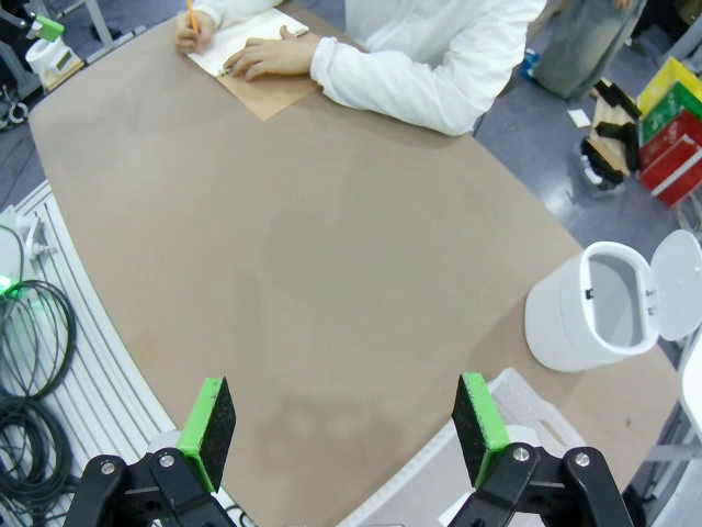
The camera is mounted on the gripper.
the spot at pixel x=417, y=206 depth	21.6in
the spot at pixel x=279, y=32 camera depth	25.8in
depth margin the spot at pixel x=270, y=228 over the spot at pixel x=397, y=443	3.2in
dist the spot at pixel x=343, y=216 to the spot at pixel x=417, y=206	4.1in
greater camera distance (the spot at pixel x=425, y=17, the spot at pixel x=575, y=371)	the spot at pixel x=425, y=17
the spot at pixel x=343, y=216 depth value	21.0in
